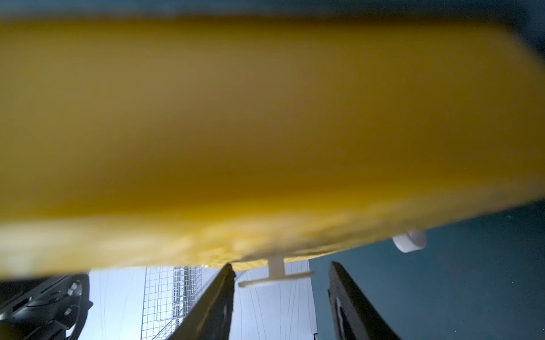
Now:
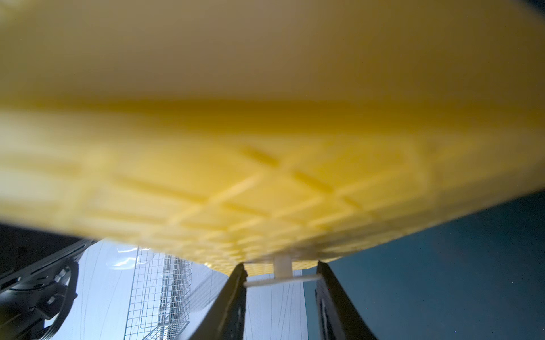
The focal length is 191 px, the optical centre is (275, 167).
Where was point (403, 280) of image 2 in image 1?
[408, 282]
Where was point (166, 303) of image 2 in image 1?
[179, 297]
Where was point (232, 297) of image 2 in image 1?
on the gripper
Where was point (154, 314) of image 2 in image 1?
[168, 310]
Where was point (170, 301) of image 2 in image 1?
[183, 295]
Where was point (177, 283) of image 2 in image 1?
[189, 278]
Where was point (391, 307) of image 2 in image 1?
[395, 307]
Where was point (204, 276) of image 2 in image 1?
[213, 271]
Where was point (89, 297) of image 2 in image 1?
[105, 297]
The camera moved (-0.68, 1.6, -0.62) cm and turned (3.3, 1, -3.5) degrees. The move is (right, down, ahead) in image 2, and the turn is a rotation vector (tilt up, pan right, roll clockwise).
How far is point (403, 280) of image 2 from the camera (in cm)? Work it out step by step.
Match in image 1: (408, 282)
Lens distortion: small, but non-square pixels can throw off triangulation
Estimated depth ≈ 16.5 cm
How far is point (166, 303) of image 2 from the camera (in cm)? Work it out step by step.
Match in image 1: (179, 297)
Lens distortion: small, but non-square pixels can throw off triangulation
Estimated depth ≈ 55.4 cm
